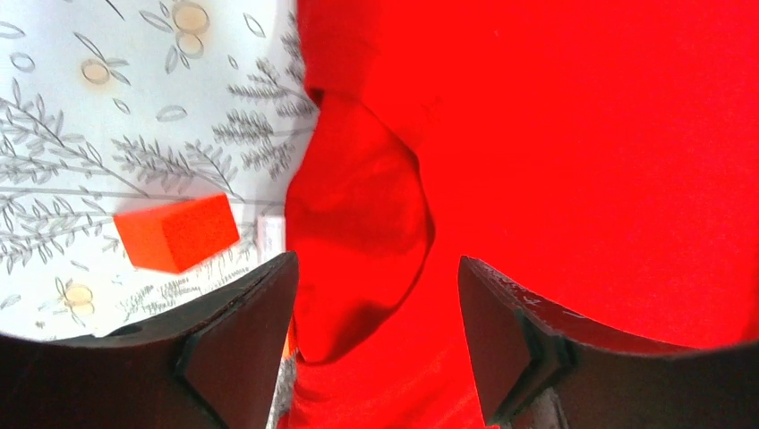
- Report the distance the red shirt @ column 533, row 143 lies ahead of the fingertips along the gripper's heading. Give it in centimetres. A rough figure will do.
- 9 centimetres from the fingertips.
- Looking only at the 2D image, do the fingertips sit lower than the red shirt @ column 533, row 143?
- Yes.
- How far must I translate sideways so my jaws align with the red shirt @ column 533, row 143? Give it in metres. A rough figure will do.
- My estimate is 0.09 metres right.
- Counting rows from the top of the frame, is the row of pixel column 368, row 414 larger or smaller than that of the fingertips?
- The row number is larger for pixel column 368, row 414.
